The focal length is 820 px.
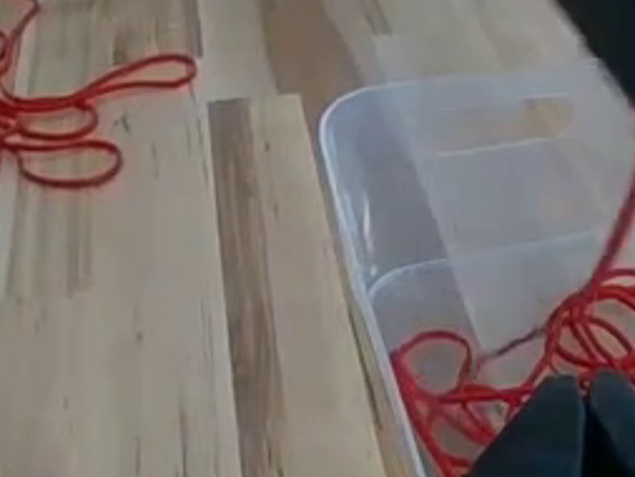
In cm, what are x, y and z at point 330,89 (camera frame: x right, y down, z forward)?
(0.8, -7.5, 42.3)

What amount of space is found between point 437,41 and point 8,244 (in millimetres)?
235

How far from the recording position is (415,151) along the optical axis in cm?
29.2

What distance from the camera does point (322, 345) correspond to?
30.4 cm

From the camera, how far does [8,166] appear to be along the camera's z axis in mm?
391

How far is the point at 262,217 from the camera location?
1.168 ft

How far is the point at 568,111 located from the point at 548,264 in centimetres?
6.5

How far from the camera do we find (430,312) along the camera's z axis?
1.016ft

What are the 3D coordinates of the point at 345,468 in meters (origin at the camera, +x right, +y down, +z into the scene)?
(0.009, 0.074, 0.267)

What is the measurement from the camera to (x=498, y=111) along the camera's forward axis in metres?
0.286

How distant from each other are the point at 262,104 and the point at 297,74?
30 mm

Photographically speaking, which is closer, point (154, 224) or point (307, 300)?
point (307, 300)

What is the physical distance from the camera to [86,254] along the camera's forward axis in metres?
0.349

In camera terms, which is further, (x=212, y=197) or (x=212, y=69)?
(x=212, y=69)

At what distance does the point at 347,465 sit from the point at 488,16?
0.298 m

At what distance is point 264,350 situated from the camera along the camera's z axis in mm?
306

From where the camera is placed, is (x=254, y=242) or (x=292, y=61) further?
(x=292, y=61)

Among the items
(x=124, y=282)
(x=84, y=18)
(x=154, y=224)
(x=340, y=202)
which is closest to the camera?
(x=340, y=202)

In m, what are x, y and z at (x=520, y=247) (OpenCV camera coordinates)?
(0.084, 0.003, 0.330)

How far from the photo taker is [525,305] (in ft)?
1.008

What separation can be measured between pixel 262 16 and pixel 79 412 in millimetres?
262

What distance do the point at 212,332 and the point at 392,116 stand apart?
0.104 metres

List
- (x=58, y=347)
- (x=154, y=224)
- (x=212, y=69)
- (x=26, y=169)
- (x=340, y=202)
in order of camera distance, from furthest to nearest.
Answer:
(x=212, y=69)
(x=26, y=169)
(x=154, y=224)
(x=58, y=347)
(x=340, y=202)
